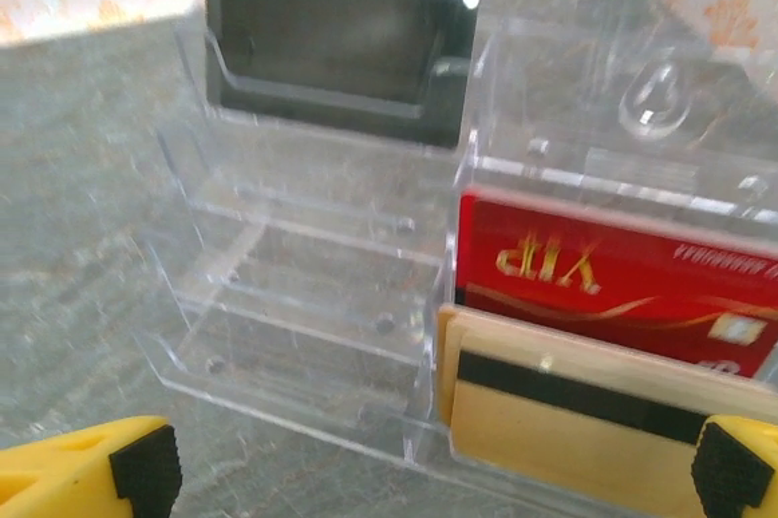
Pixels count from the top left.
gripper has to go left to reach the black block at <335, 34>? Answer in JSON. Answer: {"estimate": true}
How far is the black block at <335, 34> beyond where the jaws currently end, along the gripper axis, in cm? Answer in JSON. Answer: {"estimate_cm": 10.0}
